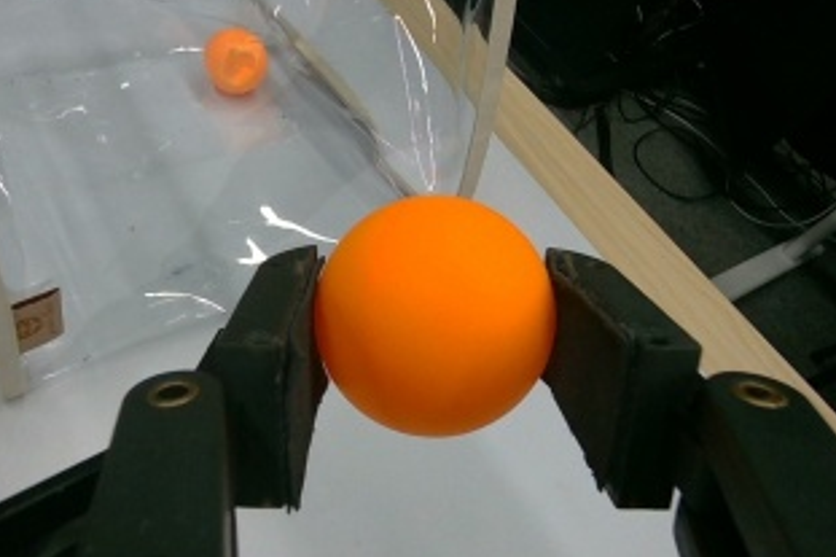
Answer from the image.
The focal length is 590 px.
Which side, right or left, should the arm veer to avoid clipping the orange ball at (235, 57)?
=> right
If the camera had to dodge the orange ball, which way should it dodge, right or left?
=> right
